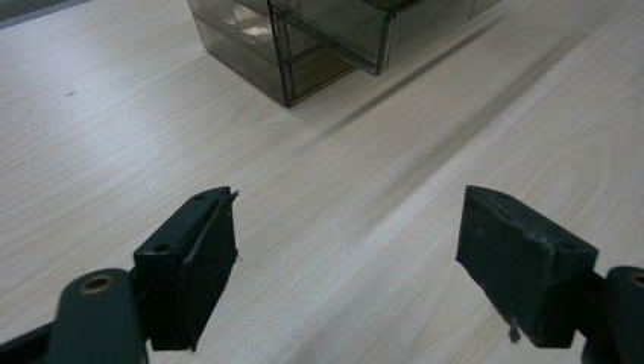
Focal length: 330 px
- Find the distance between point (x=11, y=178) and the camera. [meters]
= 0.217
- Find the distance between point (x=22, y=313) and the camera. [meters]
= 0.160
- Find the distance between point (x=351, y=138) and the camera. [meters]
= 0.230
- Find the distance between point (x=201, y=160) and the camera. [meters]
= 0.222
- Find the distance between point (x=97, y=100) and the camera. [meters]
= 0.269
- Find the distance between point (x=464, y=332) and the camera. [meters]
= 0.148
